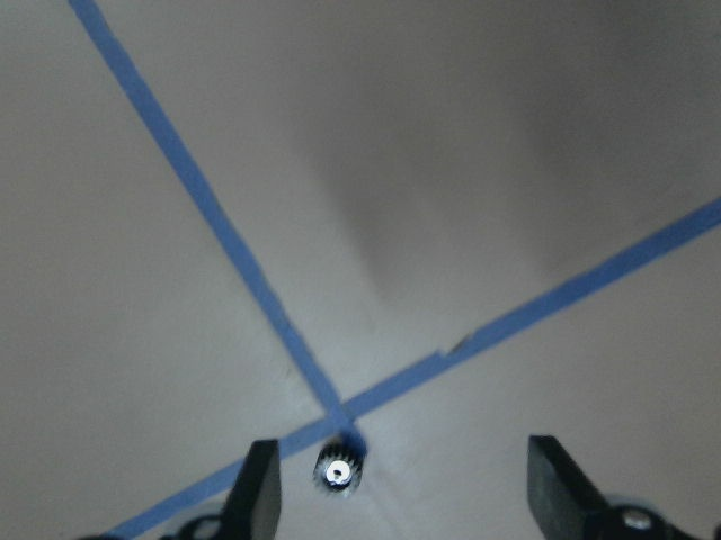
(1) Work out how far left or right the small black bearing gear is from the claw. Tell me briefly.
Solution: Something like 2.3 cm left.
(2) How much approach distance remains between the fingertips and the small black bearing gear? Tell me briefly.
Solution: 7.7 cm more.
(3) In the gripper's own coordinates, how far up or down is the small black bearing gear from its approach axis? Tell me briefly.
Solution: A correction of 4.2 cm down.
